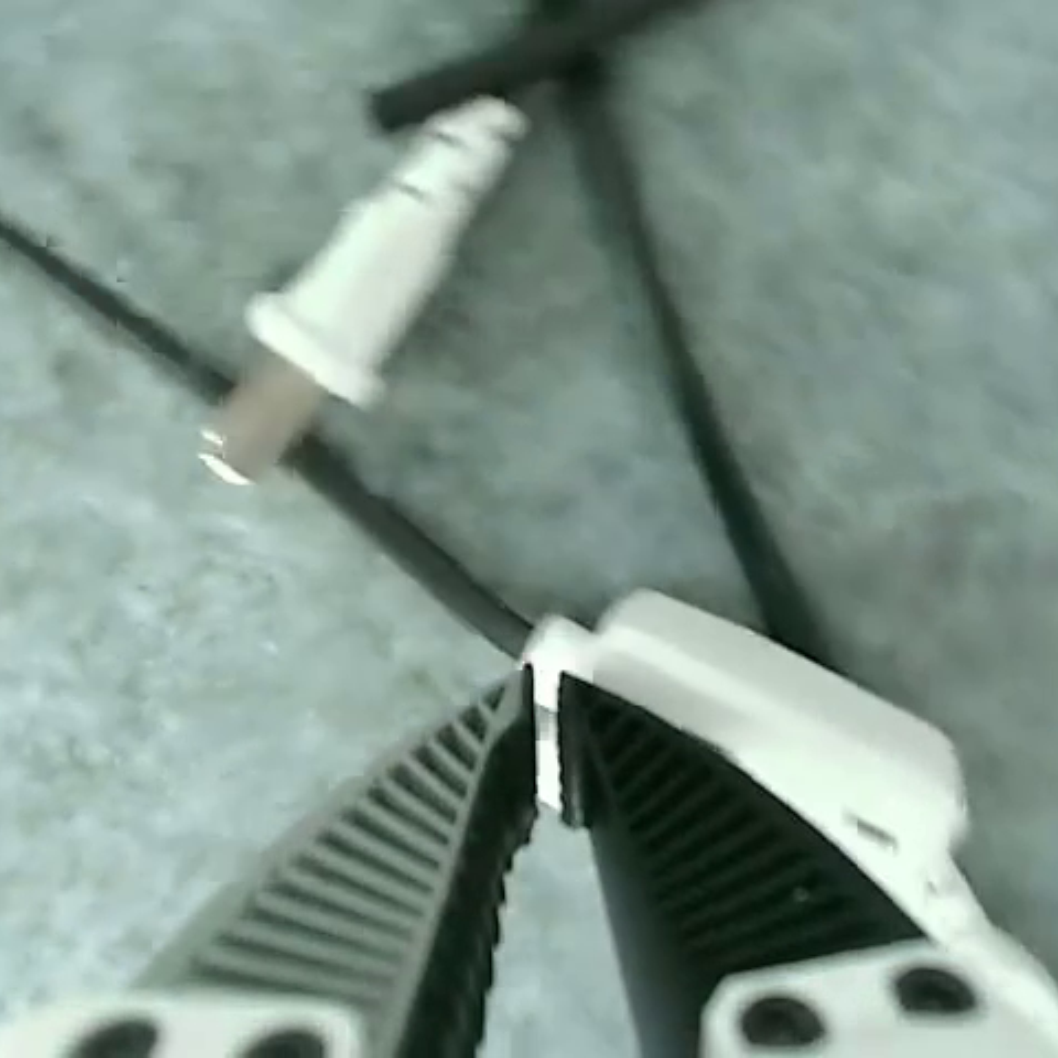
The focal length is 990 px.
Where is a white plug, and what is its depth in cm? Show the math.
Position in the image: (329, 329)
Endpoints: (239, 482), (446, 112)
Size in the image = sqrt((446 - 239)^2 + (482 - 112)^2) = 424 px
True size: about 5.0 cm
Distance = focal length * true size / size in the image = 990 * 5.0 / 424 = 11.7 cm
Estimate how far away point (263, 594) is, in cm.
14.2
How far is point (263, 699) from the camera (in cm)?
14.6
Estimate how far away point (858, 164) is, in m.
0.124
